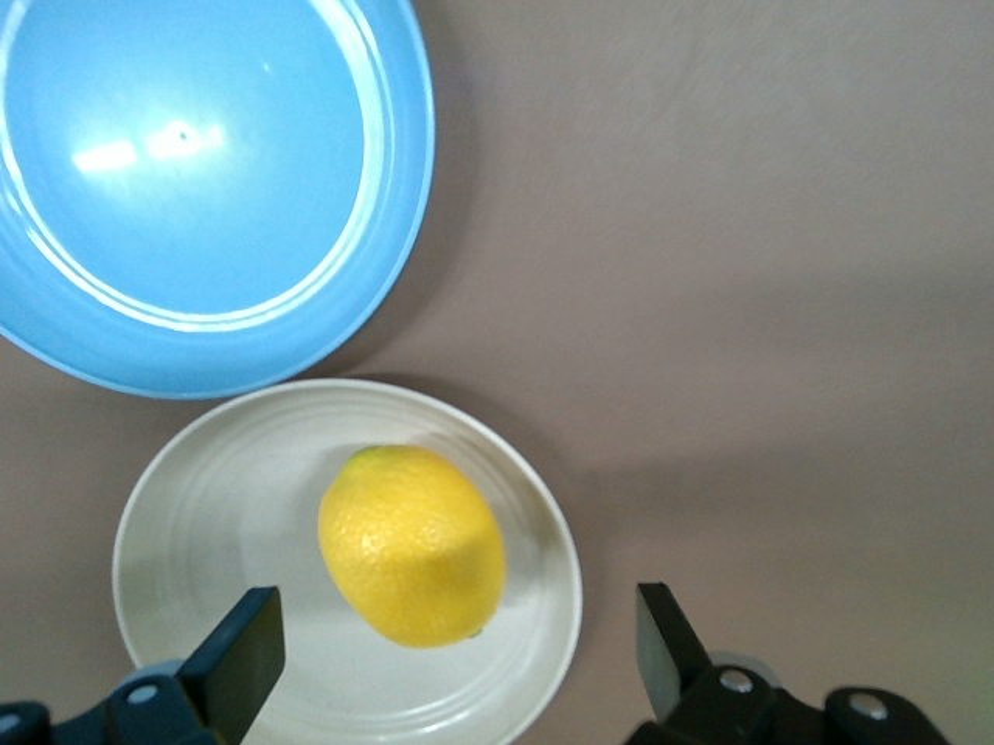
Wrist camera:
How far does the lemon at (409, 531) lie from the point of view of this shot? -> 215 mm
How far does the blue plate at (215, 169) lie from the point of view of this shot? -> 228 mm
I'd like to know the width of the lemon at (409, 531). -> 79 mm
